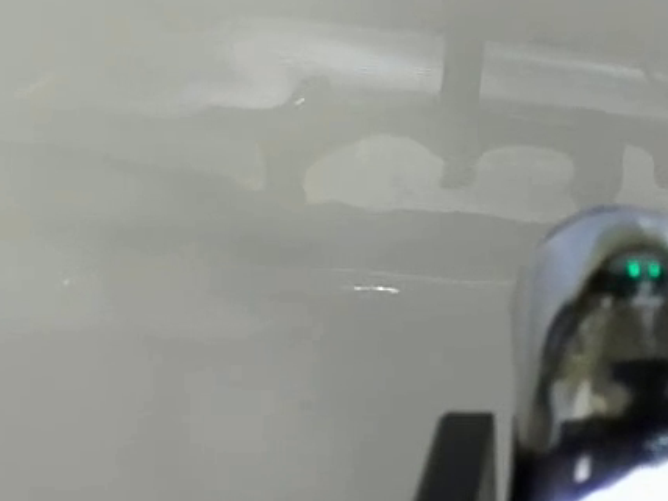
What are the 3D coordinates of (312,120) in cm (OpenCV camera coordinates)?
(-0.7, -5.5, 50.7)

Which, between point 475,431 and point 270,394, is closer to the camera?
point 475,431

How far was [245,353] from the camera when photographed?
1.698ft

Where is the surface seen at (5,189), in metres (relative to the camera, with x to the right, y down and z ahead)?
(-0.133, -0.024, 0.525)

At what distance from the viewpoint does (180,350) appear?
520 mm

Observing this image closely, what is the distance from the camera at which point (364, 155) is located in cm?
51.0

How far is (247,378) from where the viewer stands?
0.50 m

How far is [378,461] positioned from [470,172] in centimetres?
13.6

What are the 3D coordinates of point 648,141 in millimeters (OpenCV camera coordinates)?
(138, -49, 496)

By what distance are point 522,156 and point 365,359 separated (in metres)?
0.11

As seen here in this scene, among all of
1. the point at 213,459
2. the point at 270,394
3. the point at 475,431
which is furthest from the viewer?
the point at 270,394

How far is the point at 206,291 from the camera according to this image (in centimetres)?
53.0

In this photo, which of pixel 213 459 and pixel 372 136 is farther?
pixel 372 136

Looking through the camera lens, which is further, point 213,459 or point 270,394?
point 270,394

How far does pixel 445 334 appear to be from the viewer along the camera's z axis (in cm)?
52.2

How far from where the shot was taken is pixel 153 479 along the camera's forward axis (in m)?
0.45

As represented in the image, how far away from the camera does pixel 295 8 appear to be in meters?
0.49

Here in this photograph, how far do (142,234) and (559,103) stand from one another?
0.19 meters

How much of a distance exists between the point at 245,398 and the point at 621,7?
227 millimetres

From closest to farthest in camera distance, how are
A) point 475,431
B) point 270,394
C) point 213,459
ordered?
1. point 475,431
2. point 213,459
3. point 270,394

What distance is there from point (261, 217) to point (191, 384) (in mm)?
79

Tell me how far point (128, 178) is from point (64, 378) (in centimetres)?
8.8

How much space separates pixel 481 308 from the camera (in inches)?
20.52
